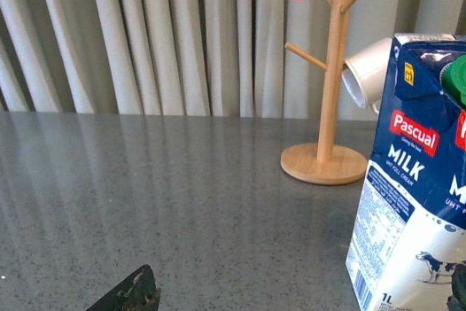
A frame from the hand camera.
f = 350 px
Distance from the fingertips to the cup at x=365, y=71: 0.391 metres.
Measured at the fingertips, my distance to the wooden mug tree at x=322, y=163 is 0.418 metres.
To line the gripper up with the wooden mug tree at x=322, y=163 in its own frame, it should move 0.073 metres to the right and 0.145 metres down.
